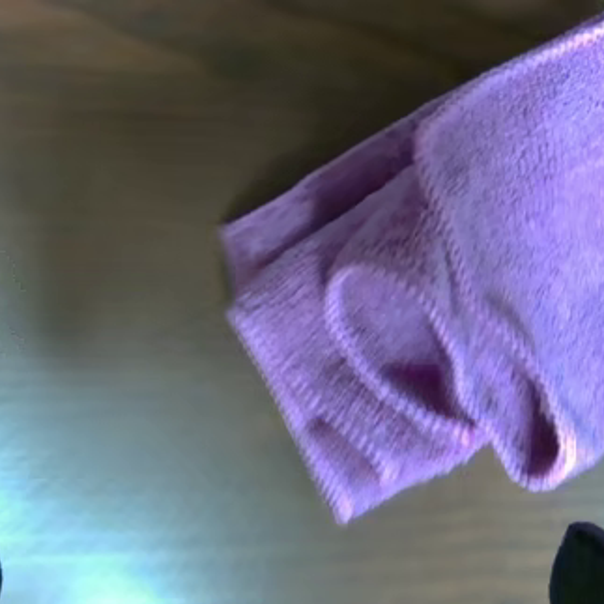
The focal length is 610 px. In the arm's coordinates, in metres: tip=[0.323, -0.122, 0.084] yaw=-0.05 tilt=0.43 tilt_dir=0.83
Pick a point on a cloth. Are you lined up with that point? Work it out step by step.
Cloth: at (475, 337)
Where the gripper would land: (178, 408)
Gap right in the picture ≈ 0.072 m
Gap up in the picture ≈ 0.026 m
Picture right, in the arm's axes = (cos(yaw), sin(yaw)) = (cos(-0.05), sin(-0.05)) = (0.999, -0.050)
Picture up, in the arm's axes = (-sin(yaw), cos(yaw)) = (0.050, 0.999)
Move = gap right × picture right + gap up × picture up = 0.072 × (0.999, -0.050) + 0.026 × (0.050, 0.999) = (0.073, 0.022) m
Target = tip + move = (0.323, -0.122) + (0.073, 0.022) = (0.396, -0.100) m
Distance to move = √(0.073² + 0.022²) = 0.076 m
Lined up (within 0.02 m)? 0.076 ≥ 0.02, so no
